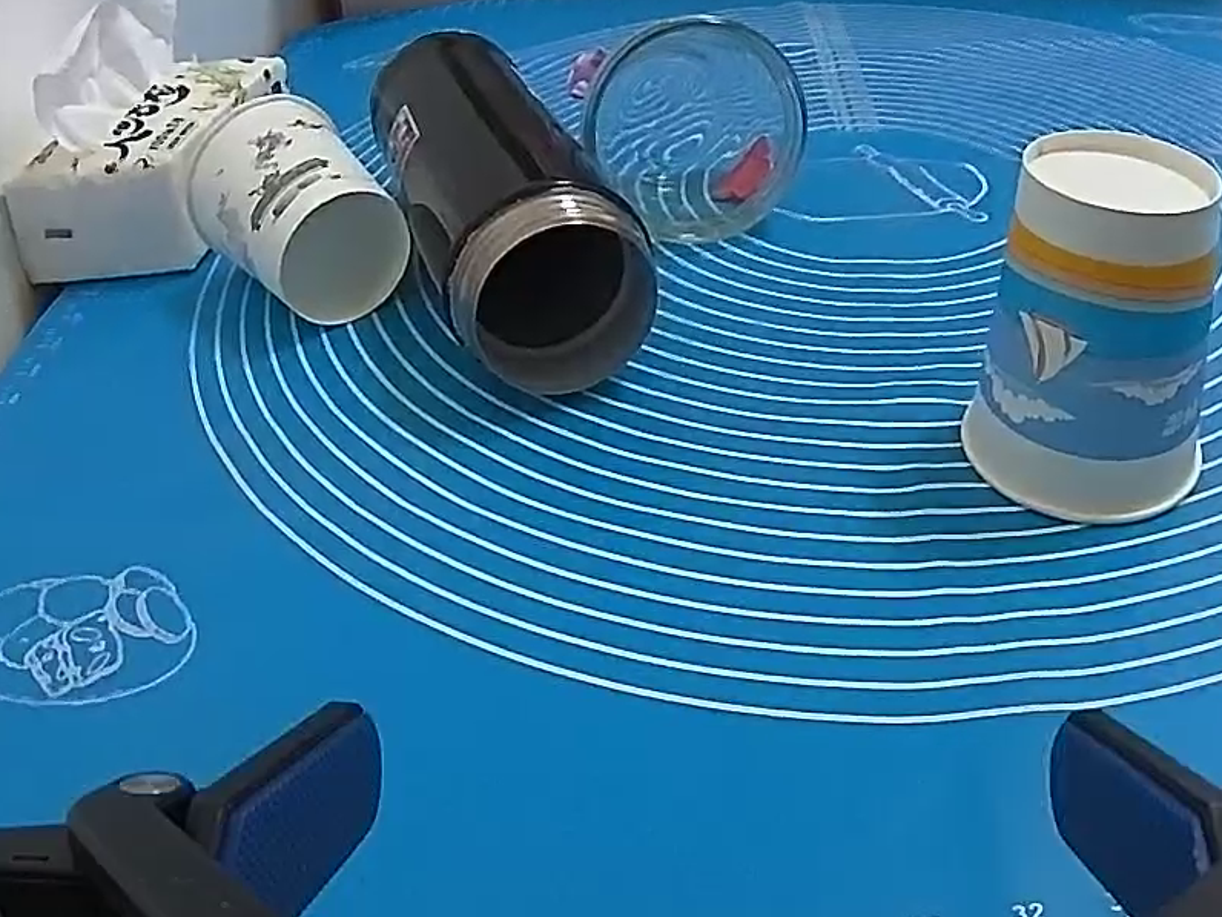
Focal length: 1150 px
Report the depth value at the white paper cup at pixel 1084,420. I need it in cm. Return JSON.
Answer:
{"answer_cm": 27.5}
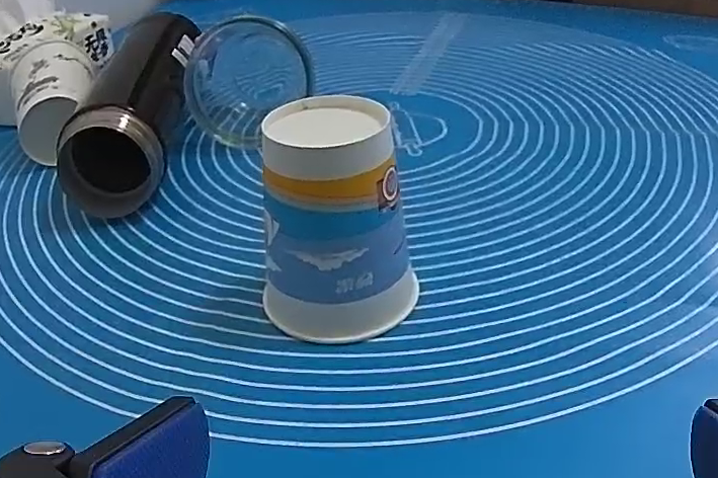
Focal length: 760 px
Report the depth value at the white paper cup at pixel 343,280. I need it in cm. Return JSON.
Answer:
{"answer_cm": 29.4}
